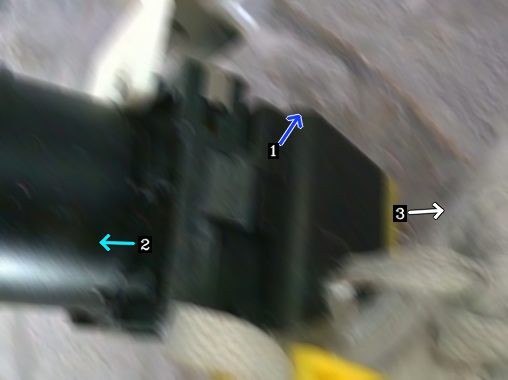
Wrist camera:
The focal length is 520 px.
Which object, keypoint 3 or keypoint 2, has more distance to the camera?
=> keypoint 3
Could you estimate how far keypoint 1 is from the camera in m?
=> 0.133 meters
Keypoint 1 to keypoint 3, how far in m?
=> 0.091 meters
